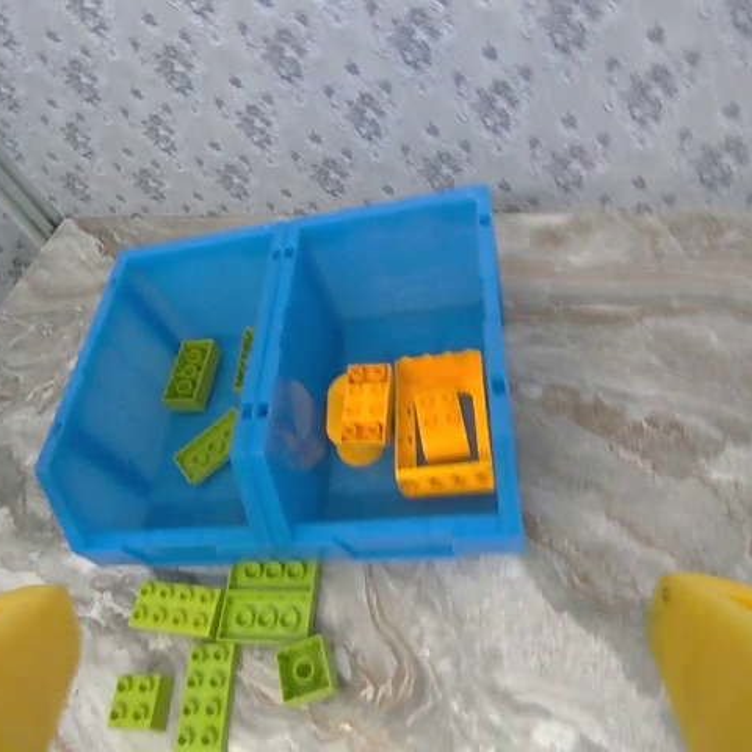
> Would the fingertips go beyond being level with the lime green brick at pixel (140, 708) if the gripper moved 20 inches the way it points?
yes
> Would the blue bin at pixel (383, 282) be too far away for the gripper fingertips to reach if they can move at most 10 inches in a straight line?
yes
> Should the gripper move to the right or to the left in order to pull away from the lime green brick at pixel (140, 708)?
right
> Regarding the picture, is the blue bin at pixel (383, 282) down or up from the lime green brick at pixel (140, 708)?
up
